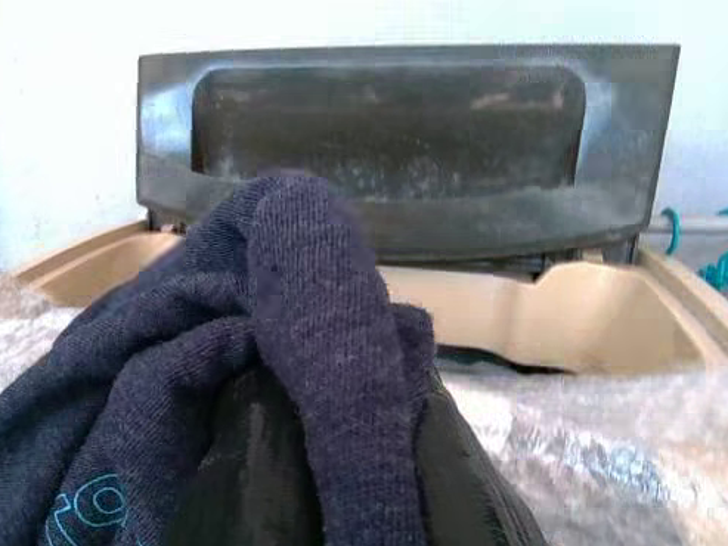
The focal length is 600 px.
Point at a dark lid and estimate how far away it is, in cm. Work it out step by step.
Pixel: (514, 151)
Edge pixels: (139, 157), (660, 157)
Apparent size = 660 - 139 = 521 px
Real size ≈ 42.4 cm
Depth = focal length * real size / apparent size = 600 * 42.4 / 521 = 48.8 cm
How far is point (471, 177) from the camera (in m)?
0.50
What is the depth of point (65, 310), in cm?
30.2
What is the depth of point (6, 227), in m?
0.80
